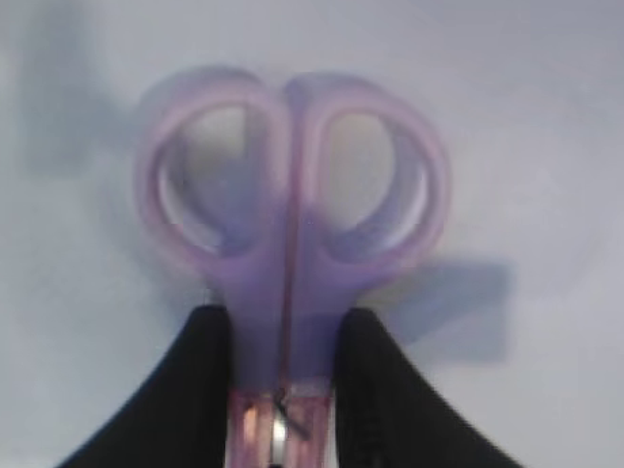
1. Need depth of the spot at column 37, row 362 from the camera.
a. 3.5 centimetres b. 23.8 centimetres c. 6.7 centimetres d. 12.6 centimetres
d
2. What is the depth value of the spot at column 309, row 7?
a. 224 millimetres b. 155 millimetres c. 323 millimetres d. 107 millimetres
d
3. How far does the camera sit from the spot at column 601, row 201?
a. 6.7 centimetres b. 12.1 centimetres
b
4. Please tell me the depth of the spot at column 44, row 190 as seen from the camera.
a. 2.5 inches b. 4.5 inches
b
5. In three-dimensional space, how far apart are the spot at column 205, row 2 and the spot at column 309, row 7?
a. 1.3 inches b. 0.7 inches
b
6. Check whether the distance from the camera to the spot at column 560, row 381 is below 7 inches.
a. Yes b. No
a
